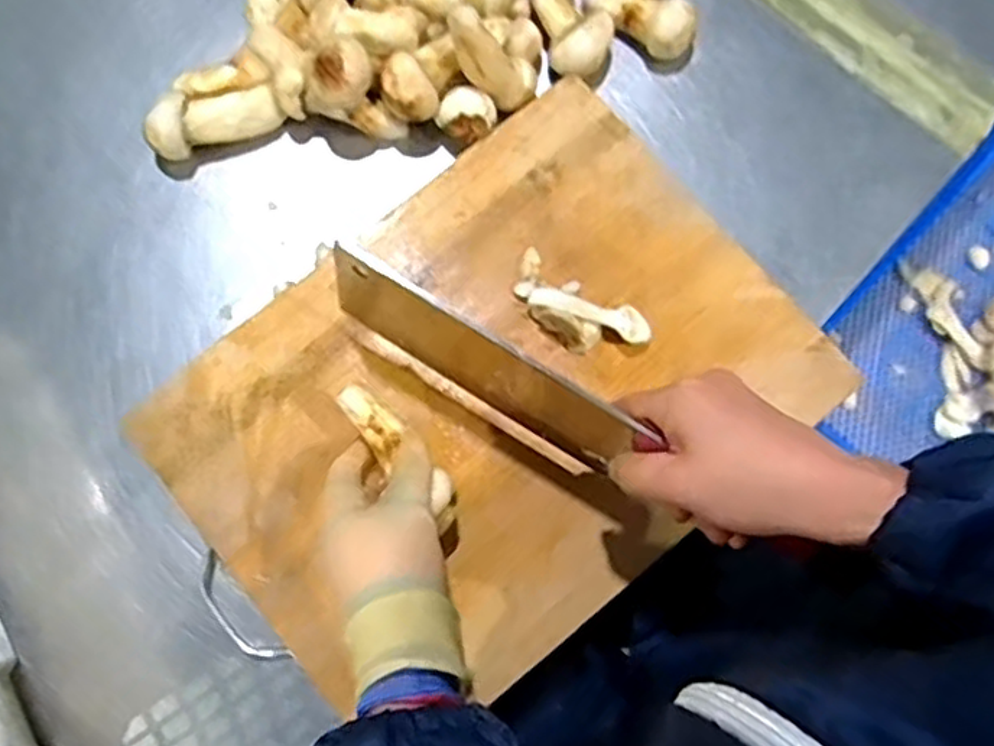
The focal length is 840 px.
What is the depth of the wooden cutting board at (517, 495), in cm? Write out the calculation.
Opposite edges: (252, 606), (723, 230)
Actual size ≈ 38.0 cm
Apparent size = √((723 - 252)² + (606 - 230)²) = 603 px
Distance from the camera = focal length · actual size / apparent size = 840 · 38.0 / 603 = 52.9 cm
